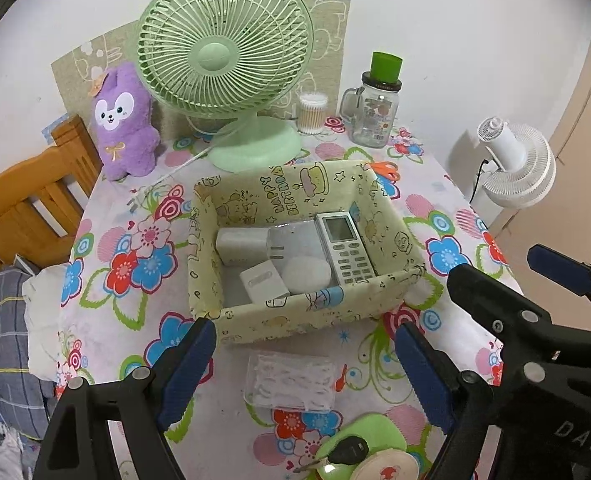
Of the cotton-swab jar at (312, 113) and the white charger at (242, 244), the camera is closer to the white charger.
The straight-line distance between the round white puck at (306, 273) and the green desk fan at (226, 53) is 259 millimeters.
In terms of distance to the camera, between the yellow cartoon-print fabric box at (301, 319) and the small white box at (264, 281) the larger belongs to the small white box.
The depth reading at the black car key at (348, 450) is 177 millimeters.
